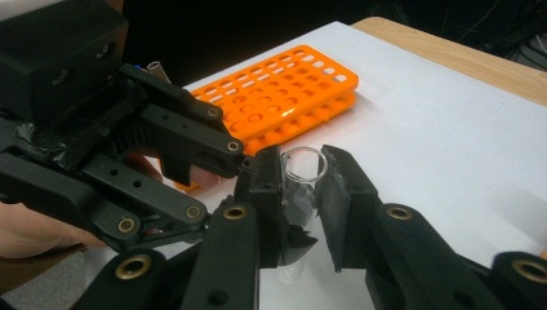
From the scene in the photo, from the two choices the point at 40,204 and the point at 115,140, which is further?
the point at 115,140

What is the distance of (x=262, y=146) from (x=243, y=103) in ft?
0.182

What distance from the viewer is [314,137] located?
33.8 centimetres

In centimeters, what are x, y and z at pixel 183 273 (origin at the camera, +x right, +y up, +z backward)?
(-2.0, -2.7, -6.3)

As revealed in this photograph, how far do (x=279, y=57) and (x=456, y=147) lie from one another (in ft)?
0.796

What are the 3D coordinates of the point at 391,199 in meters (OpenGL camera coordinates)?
(0.112, -0.042, -0.264)

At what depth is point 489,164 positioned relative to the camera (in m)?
0.270

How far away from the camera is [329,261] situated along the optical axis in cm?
23.4

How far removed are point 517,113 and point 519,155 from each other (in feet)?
0.221

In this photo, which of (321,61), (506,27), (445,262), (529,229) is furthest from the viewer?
(506,27)

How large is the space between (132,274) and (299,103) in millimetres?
273

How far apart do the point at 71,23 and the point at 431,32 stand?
1.598 metres

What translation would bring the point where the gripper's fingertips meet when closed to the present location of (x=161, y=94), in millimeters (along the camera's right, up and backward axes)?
(-67, 38, -35)

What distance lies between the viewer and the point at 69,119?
0.123 m

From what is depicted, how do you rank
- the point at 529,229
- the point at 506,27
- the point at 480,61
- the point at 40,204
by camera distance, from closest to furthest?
the point at 40,204
the point at 529,229
the point at 480,61
the point at 506,27

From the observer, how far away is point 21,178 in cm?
10.3

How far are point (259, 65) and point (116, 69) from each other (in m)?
0.260

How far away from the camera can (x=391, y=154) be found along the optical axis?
0.986ft

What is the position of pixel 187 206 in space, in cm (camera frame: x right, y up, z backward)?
(-3.7, -2.2, -12.2)

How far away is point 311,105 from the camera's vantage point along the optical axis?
0.310 meters

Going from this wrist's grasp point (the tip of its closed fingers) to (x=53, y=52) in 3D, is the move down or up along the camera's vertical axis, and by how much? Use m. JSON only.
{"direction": "up", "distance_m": 0.044}

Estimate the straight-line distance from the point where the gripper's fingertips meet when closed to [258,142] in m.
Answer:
0.209

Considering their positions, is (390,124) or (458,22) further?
(458,22)

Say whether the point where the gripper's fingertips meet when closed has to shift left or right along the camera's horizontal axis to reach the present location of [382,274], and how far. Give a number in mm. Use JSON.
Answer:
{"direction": "right", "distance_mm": 18}

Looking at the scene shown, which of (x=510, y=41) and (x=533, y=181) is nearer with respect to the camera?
(x=533, y=181)

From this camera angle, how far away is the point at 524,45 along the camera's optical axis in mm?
1409

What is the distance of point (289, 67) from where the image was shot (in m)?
0.366
